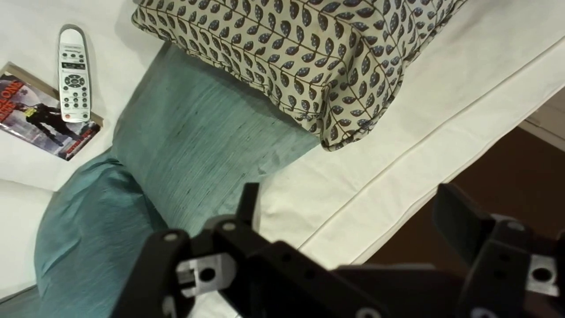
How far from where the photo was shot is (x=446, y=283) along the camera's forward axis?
8.9 centimetres

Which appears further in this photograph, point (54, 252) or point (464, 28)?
point (54, 252)

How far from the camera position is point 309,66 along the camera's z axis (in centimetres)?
42.2

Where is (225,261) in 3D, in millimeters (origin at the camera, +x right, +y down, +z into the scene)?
(-21, 35, 114)

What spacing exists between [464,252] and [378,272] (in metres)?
0.061

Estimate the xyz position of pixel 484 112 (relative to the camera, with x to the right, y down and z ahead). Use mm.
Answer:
(332, -79, 540)

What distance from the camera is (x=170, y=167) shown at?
556mm

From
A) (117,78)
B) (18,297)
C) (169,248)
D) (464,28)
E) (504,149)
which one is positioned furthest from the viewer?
(504,149)

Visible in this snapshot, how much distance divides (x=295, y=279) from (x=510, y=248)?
0.065 metres

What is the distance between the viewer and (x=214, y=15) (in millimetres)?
446

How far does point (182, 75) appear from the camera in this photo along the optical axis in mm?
553

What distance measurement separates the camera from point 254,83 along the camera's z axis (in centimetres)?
47.6

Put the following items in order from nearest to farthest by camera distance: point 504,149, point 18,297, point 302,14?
1. point 302,14
2. point 18,297
3. point 504,149

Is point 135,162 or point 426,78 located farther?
point 135,162

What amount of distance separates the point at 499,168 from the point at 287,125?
1.399m

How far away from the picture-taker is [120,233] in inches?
25.13

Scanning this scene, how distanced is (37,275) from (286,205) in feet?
1.873

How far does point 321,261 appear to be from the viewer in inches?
24.54

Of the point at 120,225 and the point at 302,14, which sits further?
the point at 120,225

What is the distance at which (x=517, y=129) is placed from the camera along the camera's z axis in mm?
1546

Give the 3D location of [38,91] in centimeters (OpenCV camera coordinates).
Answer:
(-43.2, -12.0, 56.9)

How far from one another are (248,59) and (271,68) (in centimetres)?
3.6

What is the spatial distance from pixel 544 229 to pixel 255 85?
146.5cm
